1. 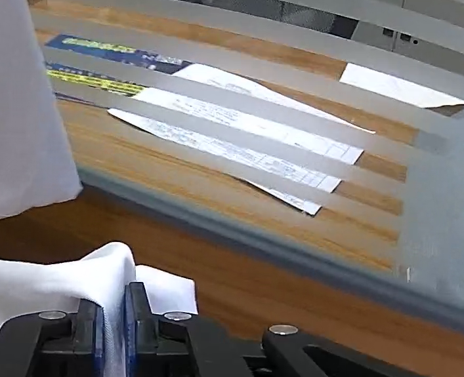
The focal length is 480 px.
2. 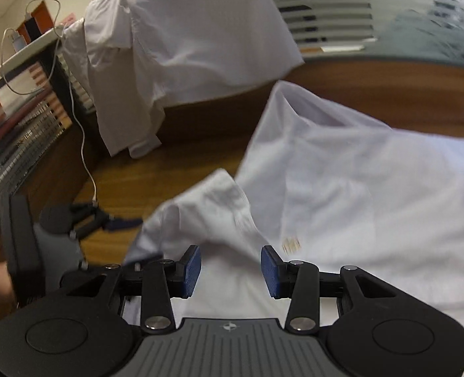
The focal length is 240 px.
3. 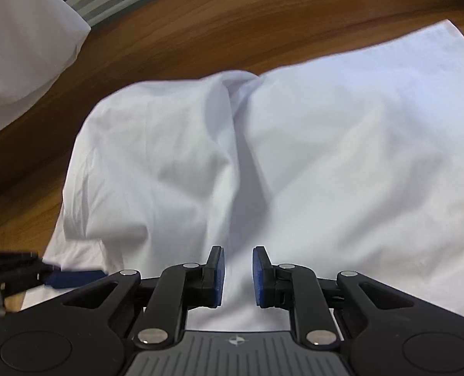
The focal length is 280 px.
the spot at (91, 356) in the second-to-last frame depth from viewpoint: 3.7 cm
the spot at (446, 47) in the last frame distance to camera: 25.2 cm
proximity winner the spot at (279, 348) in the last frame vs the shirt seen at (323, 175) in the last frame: the spot at (279, 348) in the last frame
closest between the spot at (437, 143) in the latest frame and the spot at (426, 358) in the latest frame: the spot at (426, 358) in the latest frame
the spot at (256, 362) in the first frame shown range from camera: 8.6 cm
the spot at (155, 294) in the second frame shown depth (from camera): 6.7 cm
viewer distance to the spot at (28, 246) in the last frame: 29.1 cm
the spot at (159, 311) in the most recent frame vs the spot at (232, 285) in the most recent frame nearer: the spot at (159, 311) in the most recent frame
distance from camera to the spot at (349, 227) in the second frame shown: 28.0 cm
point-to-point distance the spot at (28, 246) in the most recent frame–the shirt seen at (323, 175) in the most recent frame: 34.4 cm
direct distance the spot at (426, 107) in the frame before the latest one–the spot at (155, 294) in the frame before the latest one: 55.3 cm
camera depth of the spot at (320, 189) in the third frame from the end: 23.8 cm
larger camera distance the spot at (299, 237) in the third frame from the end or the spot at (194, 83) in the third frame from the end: the spot at (299, 237) in the third frame from the end
